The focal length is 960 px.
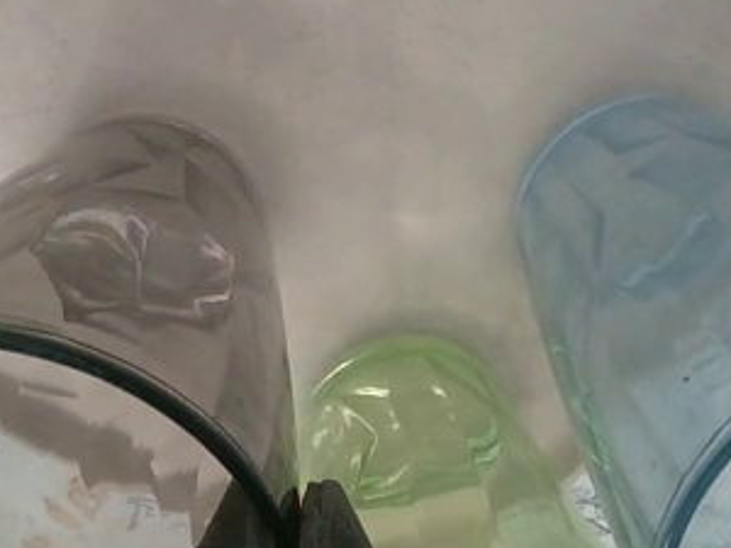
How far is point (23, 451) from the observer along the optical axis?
0.180 m

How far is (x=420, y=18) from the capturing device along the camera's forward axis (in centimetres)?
23.7

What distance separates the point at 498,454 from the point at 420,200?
7.4cm

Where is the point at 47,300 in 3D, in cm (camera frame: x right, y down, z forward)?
(-4.3, 0.4, 12.7)

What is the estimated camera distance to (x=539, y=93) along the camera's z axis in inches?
9.72

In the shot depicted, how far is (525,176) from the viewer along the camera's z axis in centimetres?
25.5

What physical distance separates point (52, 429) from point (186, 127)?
0.090 m

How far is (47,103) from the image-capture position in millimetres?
236

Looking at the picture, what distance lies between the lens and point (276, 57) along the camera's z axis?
237mm

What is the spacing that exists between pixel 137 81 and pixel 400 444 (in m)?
0.117

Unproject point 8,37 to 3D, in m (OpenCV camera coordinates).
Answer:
(-0.085, -0.056, 0.229)

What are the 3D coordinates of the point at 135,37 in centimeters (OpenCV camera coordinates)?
(-5.5, -5.6, 23.2)

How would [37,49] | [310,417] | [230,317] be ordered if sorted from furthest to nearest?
1. [310,417]
2. [37,49]
3. [230,317]

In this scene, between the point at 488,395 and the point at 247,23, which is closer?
the point at 247,23

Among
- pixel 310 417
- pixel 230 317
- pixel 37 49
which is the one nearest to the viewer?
pixel 230 317

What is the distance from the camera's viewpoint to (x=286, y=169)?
24.9 centimetres

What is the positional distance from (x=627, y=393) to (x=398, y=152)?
0.113 m

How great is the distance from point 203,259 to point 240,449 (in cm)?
6.9

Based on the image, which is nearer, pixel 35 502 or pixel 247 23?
pixel 35 502

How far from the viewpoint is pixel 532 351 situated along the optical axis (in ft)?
0.907

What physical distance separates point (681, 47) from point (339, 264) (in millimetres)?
100

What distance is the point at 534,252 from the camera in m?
0.234

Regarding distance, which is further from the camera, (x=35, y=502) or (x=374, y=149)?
(x=374, y=149)
